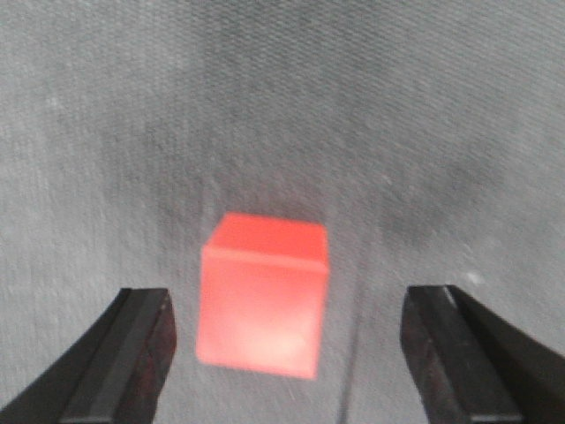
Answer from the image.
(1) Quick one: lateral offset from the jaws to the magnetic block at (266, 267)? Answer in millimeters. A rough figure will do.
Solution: Left by 4 mm.
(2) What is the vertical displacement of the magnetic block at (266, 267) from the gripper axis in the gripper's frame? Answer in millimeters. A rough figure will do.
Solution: Up by 14 mm.
